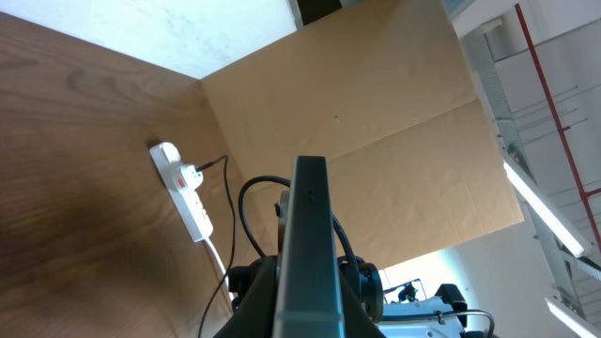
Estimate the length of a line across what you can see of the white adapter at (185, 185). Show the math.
True span ≈ 20.5 cm
Edge pixels: (164, 142), (210, 233)
Apparent span = sqrt((210 - 164)^2 + (233 - 142)^2) = 102 px
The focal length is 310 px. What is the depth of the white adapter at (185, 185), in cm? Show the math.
Distance = focal length * true span / apparent span = 310 * 20.5 / 102 = 62.3 cm
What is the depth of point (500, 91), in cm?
275.7
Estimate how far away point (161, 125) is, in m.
0.67
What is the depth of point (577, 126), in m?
2.61
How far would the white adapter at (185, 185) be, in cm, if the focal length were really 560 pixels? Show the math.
Distance = focal length * true span / apparent span = 560 * 20.5 / 102 = 112.5 cm
